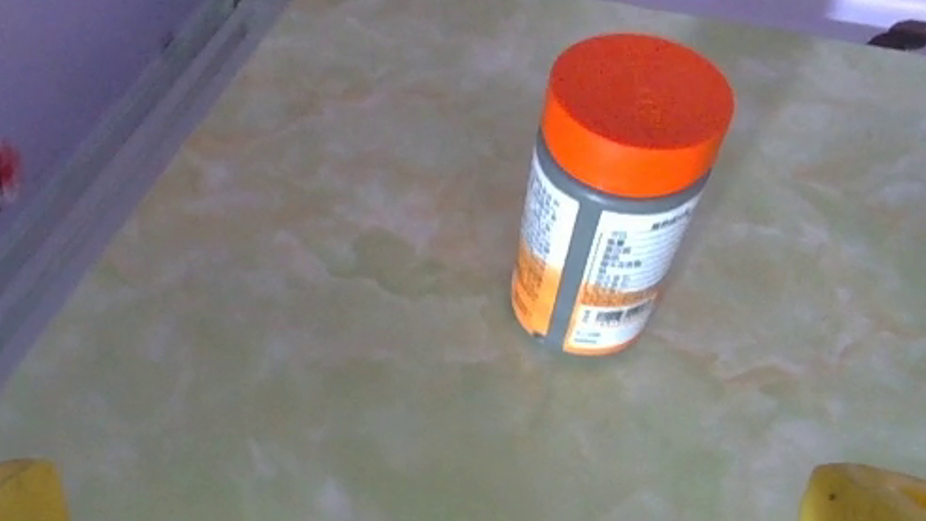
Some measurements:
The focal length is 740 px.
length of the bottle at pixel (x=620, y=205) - 112 mm
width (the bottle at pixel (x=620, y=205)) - 49 mm
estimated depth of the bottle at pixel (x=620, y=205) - 208 mm
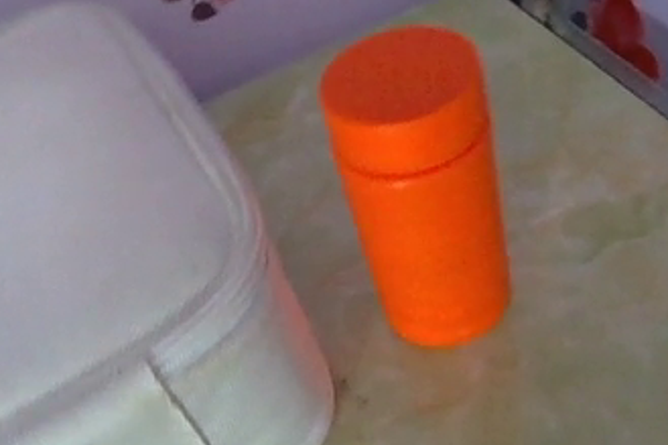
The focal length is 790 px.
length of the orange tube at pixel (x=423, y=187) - 118 mm
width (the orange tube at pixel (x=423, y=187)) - 49 mm
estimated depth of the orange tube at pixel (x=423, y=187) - 244 mm
